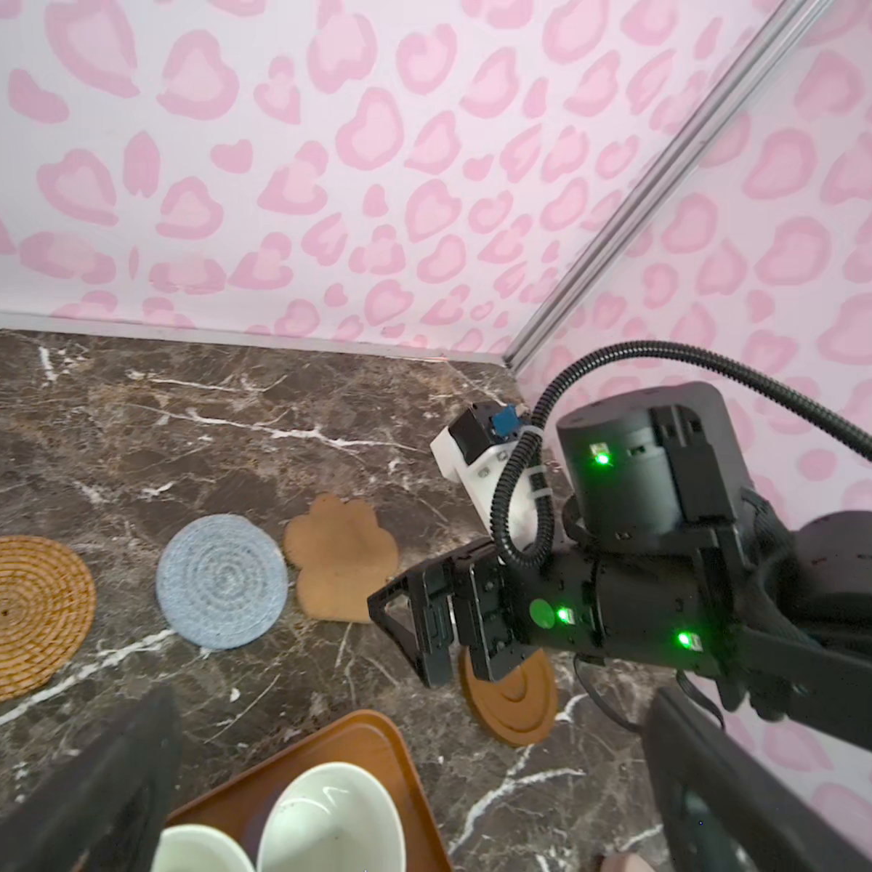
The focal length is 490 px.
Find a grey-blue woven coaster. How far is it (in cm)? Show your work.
Pixel: (220, 573)
Opposite edges: (169, 543), (274, 622)
Apparent span = sqrt((274 - 169)^2 + (622 - 543)^2) = 131 px
Physical span ≈ 10.6 cm
Depth = focal length * physical span / apparent span = 490 * 10.6 / 131 = 39.6 cm
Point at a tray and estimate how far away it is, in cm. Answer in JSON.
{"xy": [361, 740], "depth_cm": 39.1}
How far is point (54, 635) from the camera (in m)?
0.34
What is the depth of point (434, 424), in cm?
65.6
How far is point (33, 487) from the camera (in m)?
0.39
